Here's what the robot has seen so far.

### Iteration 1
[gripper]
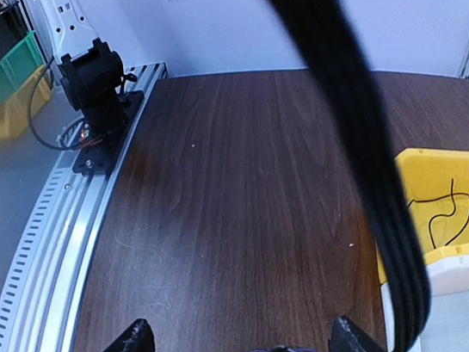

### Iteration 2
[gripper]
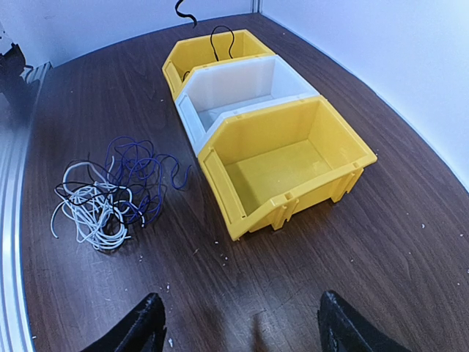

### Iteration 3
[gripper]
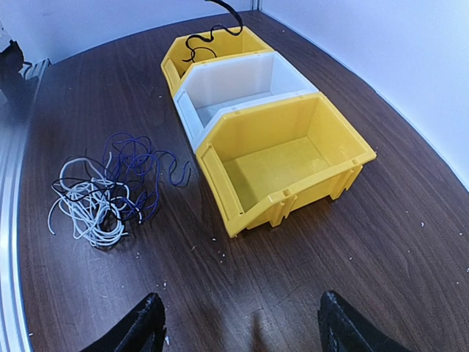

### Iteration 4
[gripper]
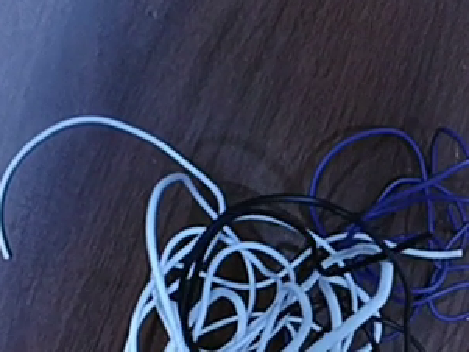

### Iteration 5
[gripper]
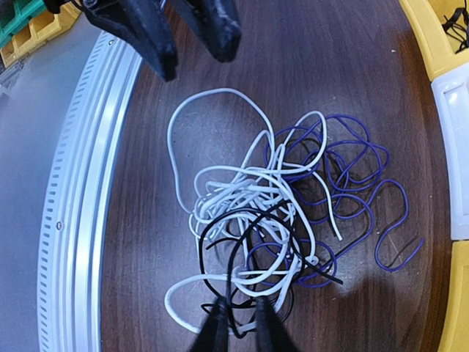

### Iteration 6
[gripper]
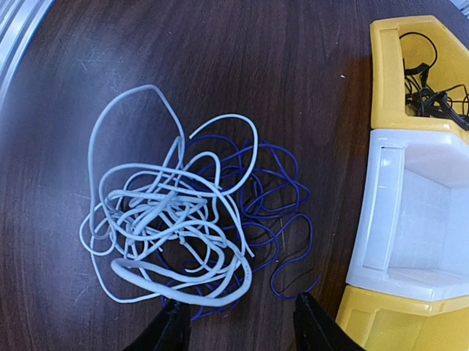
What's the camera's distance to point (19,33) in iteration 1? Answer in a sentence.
The distance between the lens and point (19,33) in iteration 1 is 44cm.
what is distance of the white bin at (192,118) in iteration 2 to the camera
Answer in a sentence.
The image puts the white bin at (192,118) in iteration 2 at a depth of 34cm.
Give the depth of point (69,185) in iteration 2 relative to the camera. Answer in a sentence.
Point (69,185) in iteration 2 sits 32cm from the camera.
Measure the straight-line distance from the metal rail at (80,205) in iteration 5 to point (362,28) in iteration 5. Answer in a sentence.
The segment joining the metal rail at (80,205) in iteration 5 and point (362,28) in iteration 5 has a length of 36cm.
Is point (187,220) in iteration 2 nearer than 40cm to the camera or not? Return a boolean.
true
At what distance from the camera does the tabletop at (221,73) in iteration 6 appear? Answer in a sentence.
The scene depth at the tabletop at (221,73) in iteration 6 is 18cm.
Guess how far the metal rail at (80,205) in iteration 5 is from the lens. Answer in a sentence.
The metal rail at (80,205) in iteration 5 has a depth from the camera of 24cm.
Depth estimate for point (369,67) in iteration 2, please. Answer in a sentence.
The range from the camera to point (369,67) in iteration 2 is 48cm.
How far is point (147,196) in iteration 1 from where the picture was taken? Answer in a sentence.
The depth of point (147,196) in iteration 1 is 35cm.
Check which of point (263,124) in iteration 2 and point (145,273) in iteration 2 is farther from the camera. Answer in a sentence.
Between point (145,273) in iteration 2 and point (263,124) in iteration 2, the one that lies farther from the camera is point (263,124) in iteration 2.
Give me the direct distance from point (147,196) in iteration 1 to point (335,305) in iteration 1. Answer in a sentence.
Measured point to point, point (147,196) in iteration 1 and point (335,305) in iteration 1 are 25cm apart.
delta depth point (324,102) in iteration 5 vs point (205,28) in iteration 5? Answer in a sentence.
The depth of point (324,102) in iteration 5 exceeds that of point (205,28) in iteration 5 by 13cm.
